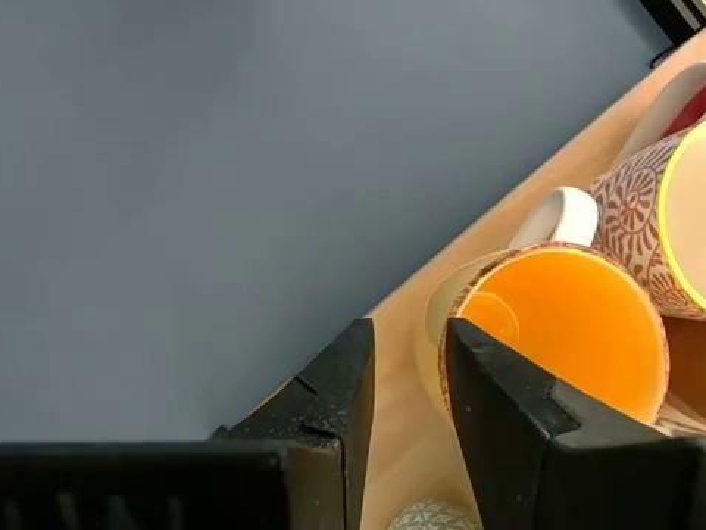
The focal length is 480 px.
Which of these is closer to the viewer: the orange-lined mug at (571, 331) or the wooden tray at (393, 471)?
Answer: The orange-lined mug is nearer the lens.
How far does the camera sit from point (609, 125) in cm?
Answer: Close to 28.9 cm.
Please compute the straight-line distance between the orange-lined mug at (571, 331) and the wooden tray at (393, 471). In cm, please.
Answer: The distance is about 14.2 cm.
